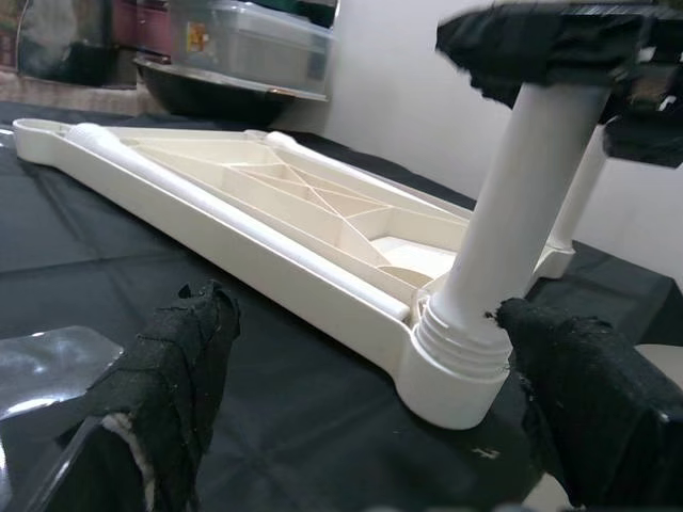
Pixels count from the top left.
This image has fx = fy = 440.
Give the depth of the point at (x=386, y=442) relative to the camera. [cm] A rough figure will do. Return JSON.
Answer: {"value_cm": 21}
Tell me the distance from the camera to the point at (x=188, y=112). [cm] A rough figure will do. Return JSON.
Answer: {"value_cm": 86}
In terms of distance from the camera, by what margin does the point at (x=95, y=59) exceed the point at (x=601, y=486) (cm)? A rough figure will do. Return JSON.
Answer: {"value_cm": 90}
